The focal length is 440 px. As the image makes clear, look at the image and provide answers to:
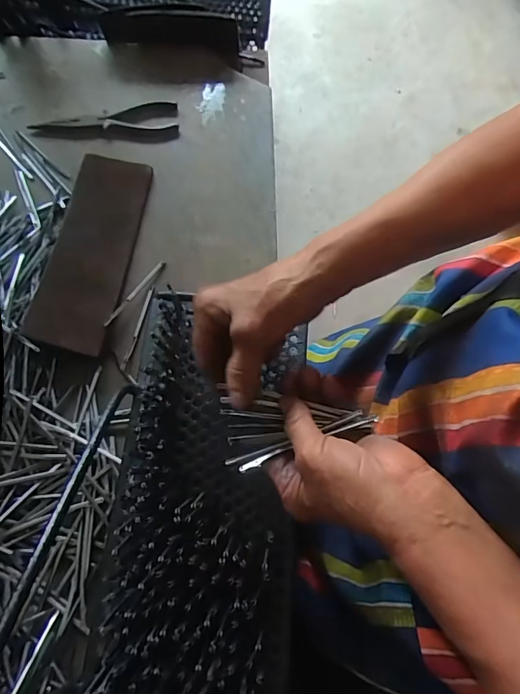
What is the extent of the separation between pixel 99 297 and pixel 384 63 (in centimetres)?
124.2

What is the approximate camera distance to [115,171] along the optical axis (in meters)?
0.54

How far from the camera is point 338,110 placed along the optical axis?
1.21 meters

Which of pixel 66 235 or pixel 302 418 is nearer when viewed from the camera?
pixel 302 418

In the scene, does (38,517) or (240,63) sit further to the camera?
(240,63)

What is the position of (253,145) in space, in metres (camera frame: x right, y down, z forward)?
(-0.008, -0.259, 0.567)

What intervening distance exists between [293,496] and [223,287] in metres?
0.15

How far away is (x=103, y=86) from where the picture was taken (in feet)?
1.94

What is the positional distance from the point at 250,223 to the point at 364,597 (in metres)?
0.41

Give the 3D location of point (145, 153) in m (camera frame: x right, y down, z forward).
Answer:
(-0.146, -0.247, 0.562)

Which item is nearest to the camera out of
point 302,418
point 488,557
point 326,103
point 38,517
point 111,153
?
point 488,557

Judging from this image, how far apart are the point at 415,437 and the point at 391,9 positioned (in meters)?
1.50

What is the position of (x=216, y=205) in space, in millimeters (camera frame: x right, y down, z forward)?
(-53, -174, 542)

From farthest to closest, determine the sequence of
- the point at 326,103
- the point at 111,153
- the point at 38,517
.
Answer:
the point at 326,103 > the point at 111,153 > the point at 38,517

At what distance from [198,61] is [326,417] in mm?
538

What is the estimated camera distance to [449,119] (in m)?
1.23

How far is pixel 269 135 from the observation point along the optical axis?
56.7 centimetres

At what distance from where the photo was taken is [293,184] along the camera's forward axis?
1.16 m

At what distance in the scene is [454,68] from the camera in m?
1.27

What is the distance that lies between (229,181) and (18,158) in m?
0.27

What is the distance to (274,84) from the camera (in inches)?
50.16

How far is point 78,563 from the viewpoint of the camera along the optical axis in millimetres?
407
